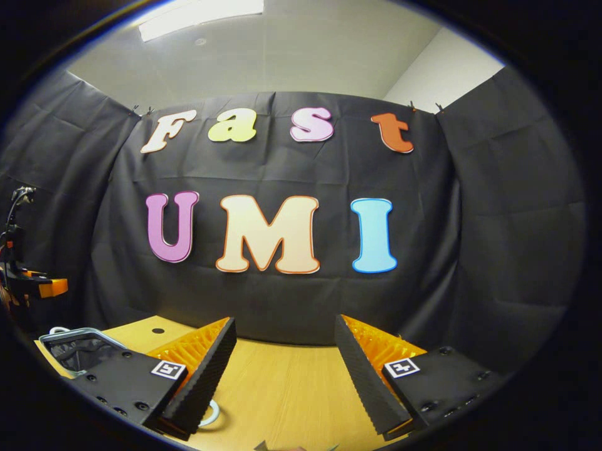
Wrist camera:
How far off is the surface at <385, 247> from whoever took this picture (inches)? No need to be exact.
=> The depth is 29 in.
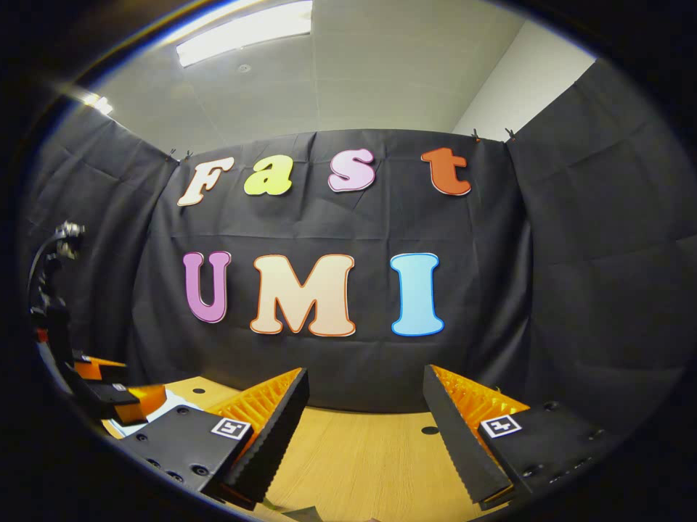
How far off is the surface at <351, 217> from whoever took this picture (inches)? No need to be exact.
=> The depth is 34 in.
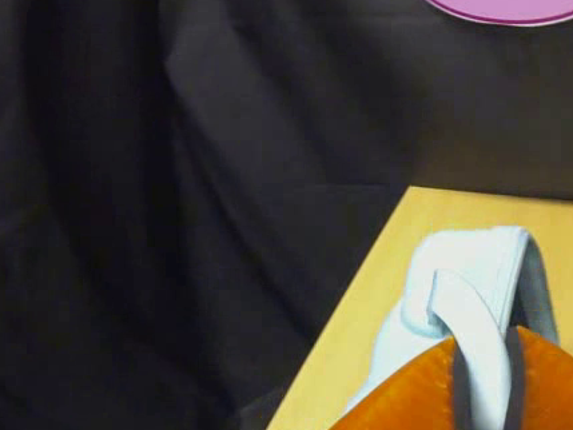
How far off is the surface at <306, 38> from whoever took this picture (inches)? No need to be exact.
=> The depth is 24 in.
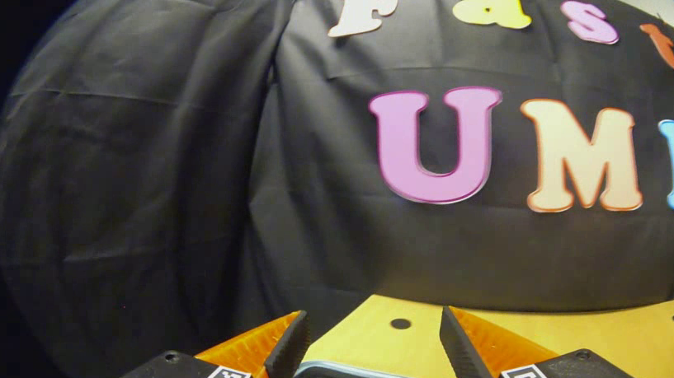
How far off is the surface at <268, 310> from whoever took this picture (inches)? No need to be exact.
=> The depth is 31 in.
